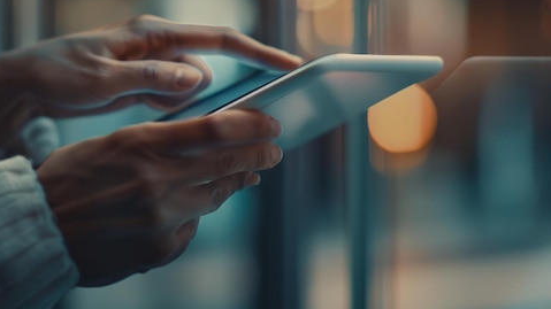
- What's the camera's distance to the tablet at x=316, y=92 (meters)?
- About 0.469 m.
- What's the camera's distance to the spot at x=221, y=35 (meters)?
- About 0.620 m.
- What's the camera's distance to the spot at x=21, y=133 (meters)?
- About 0.682 m.
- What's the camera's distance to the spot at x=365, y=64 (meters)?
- About 0.457 m.
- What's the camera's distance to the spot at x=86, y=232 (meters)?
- About 0.444 m.
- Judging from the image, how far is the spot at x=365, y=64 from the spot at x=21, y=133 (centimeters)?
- About 32.4 cm.
